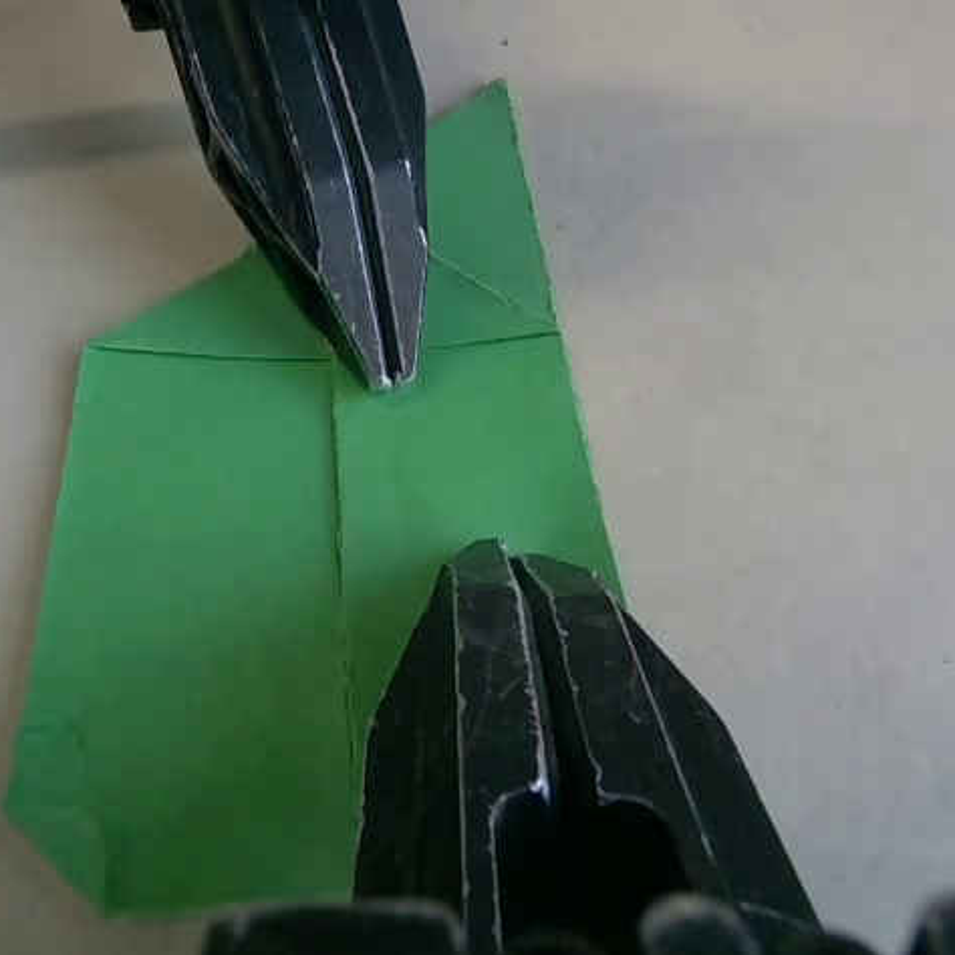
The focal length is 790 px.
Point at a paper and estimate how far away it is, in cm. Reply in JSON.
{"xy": [260, 514], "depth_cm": 10.9}
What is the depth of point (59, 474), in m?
0.111
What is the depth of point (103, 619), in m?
0.101
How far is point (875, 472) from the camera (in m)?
0.119
